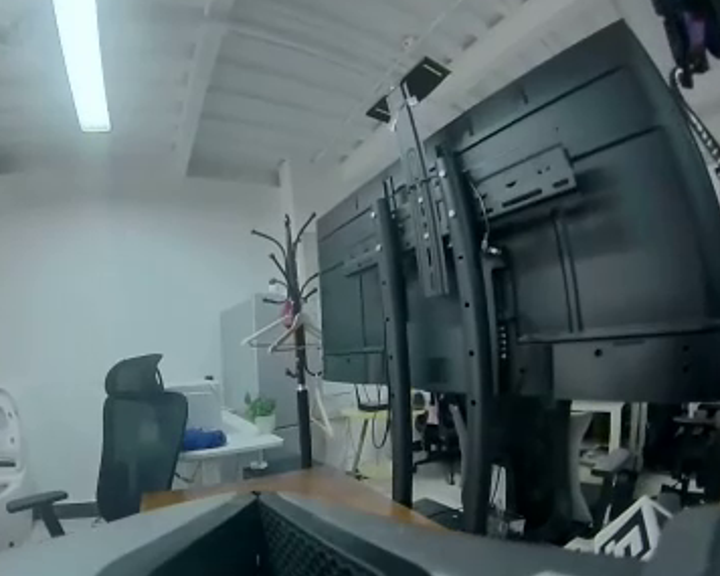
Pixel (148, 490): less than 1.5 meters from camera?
yes
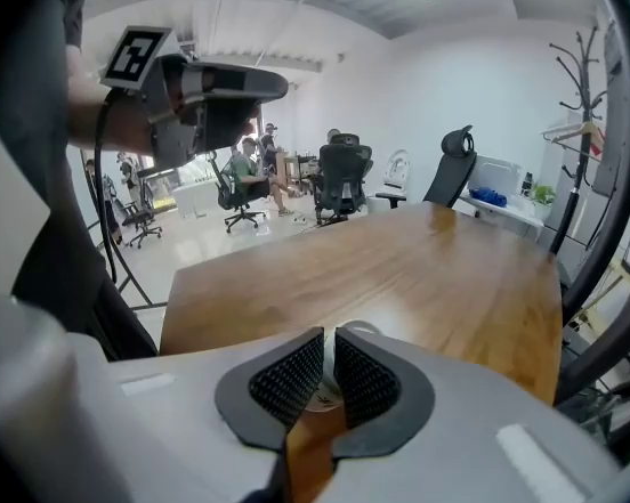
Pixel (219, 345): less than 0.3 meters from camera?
yes
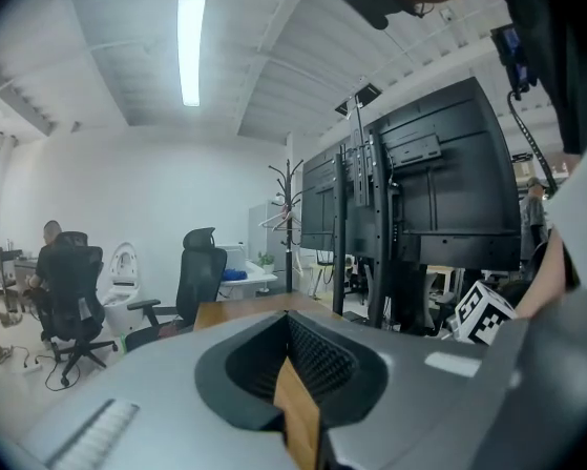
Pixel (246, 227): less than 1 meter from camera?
no
